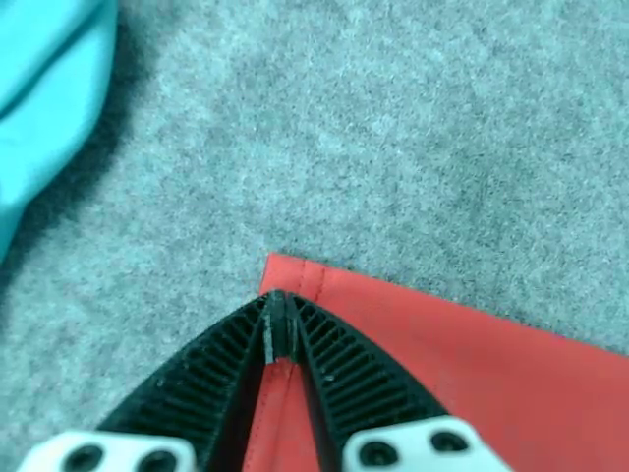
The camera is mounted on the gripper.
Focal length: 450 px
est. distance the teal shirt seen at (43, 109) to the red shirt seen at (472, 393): 15.3 cm.
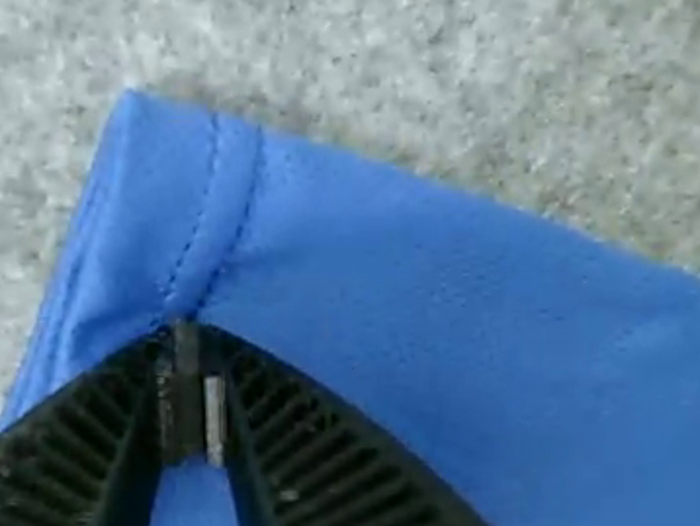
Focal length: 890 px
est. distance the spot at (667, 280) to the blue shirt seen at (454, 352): 3.0 cm.
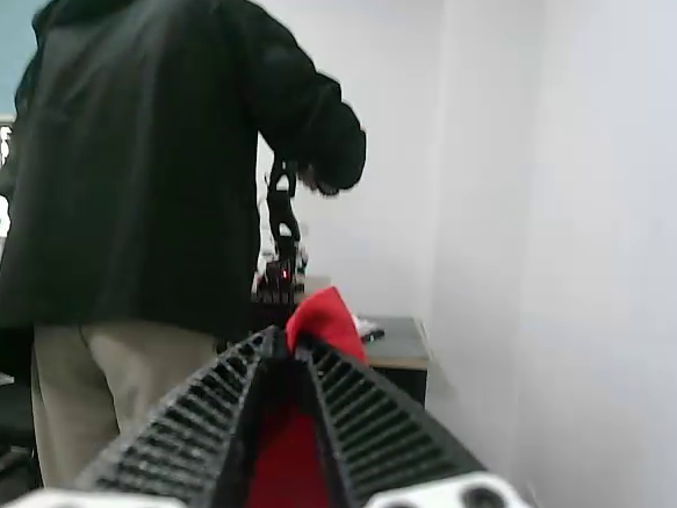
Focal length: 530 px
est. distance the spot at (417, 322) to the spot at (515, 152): 45.6 cm.
